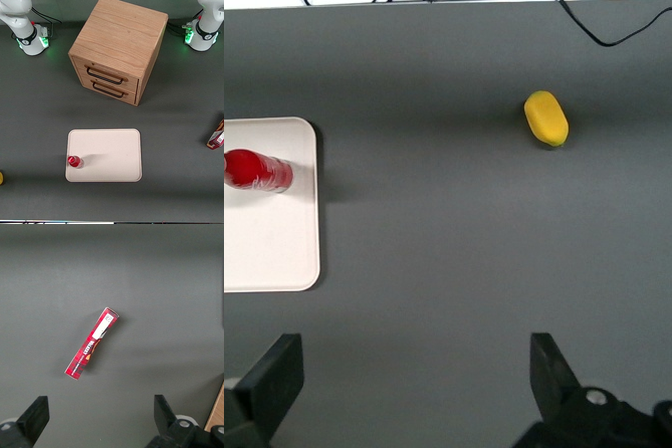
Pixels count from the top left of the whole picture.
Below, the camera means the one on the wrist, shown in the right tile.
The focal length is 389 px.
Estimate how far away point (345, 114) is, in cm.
60.0
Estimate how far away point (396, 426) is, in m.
0.60
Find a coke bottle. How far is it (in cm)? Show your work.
Location: (243, 169)
Edges: (240, 188), (244, 149)
Span in the image = √((244 − 240)² + (188 − 149)²) = 39 px
Physical span ≈ 4.9 cm
Distance = focal length × physical span ÷ span in the image = 389 × 4.9 ÷ 39 = 48.9 cm
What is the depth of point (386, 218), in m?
0.60
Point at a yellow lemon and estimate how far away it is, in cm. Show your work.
Location: (546, 118)
Edges: (535, 92), (558, 146)
Span in the image = √((558 − 535)² + (146 − 92)²) = 59 px
Physical span ≈ 8.6 cm
Distance = focal length × physical span ÷ span in the image = 389 × 8.6 ÷ 59 = 56.7 cm
